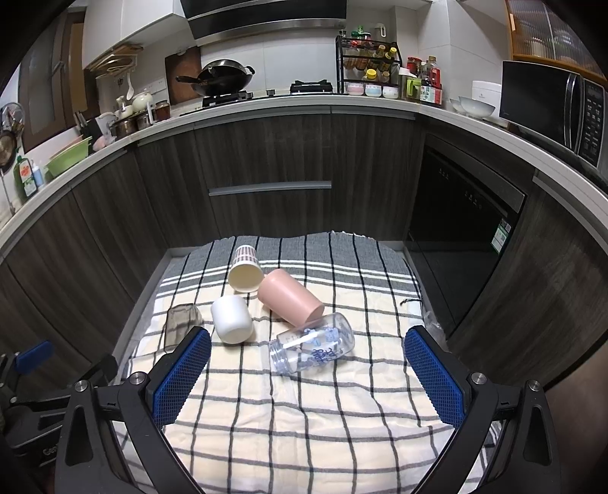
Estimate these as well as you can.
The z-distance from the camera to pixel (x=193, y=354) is 8.7 cm.
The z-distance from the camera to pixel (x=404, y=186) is 98.0 cm.
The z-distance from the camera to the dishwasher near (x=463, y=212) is 61.1 cm.
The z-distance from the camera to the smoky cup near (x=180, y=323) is 35.5 cm.
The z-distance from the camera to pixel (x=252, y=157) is 92.3 cm.
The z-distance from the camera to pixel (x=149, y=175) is 94.1 cm.
